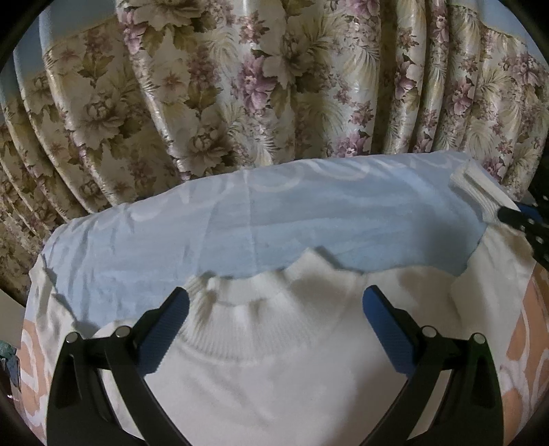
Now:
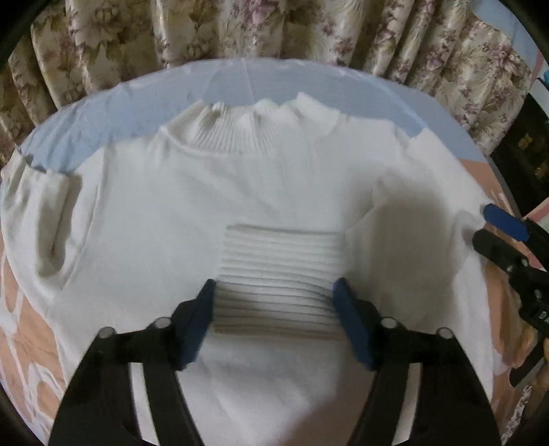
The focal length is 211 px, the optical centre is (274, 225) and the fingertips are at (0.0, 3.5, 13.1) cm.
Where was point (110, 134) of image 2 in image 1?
[118, 295]
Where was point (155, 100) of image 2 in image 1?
[155, 248]
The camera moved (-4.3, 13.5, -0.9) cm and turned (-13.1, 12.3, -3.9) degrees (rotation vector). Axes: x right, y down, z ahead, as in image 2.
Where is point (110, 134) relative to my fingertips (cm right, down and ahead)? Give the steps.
In image 1: (118, 295)
Lens distortion: too large to triangulate
Depth by eye ≈ 17.6 cm
Right of the camera ≈ -19.5 cm
Down from the camera ≈ -10.8 cm
From the fingertips = (right, down, depth) - fingertips = (-19.5, -10.8, 17.6) - (0.0, 3.5, 13.1) = (-19.5, -14.3, 4.5) cm
Between the fingers? no
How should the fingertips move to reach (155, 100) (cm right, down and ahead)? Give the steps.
In image 1: (155, 248)
Lens distortion: too large to triangulate
Depth by eye ≈ 20.7 cm
Right of the camera ≈ -15.6 cm
Down from the camera ≈ -16.3 cm
From the fingertips = (right, down, depth) - fingertips = (-15.6, -16.3, 20.7) - (0.0, 3.5, 13.1) = (-15.6, -19.8, 7.6) cm
Between the fingers? no
